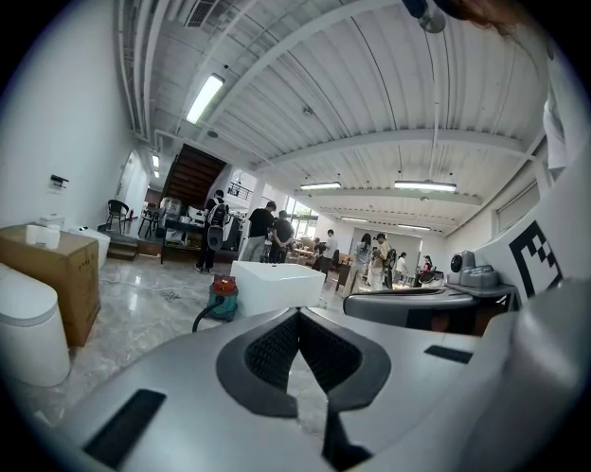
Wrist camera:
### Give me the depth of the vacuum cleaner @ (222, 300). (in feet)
approx. 4.2 ft

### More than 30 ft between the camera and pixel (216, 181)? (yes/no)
no

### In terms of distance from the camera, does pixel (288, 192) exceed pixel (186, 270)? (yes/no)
yes

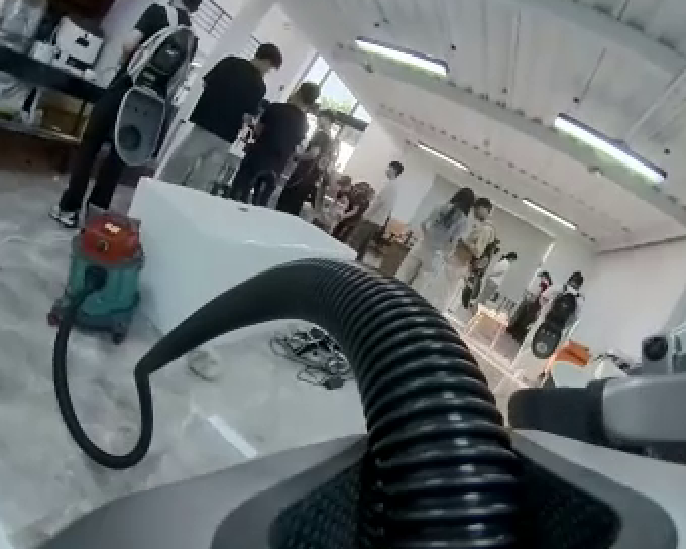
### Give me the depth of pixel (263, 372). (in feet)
approx. 5.1 ft

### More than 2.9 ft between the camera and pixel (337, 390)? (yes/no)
yes

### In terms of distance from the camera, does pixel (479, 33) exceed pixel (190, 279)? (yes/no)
yes

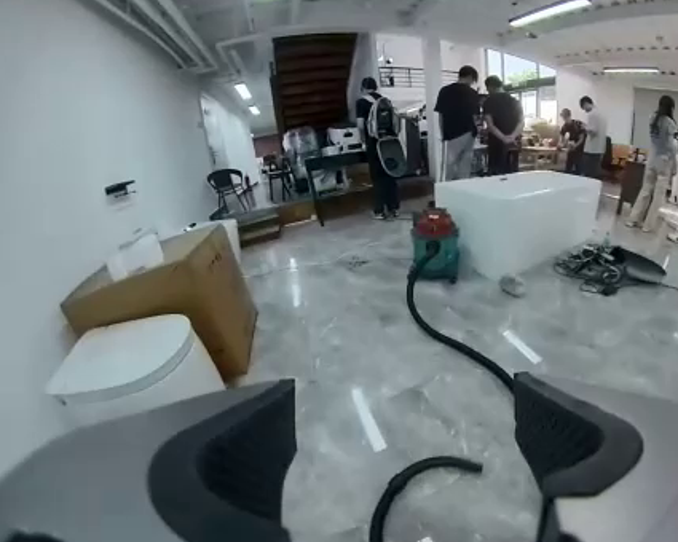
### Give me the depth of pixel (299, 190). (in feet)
approx. 13.4 ft

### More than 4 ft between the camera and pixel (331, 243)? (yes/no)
yes

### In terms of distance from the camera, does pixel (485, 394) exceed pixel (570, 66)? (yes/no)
no

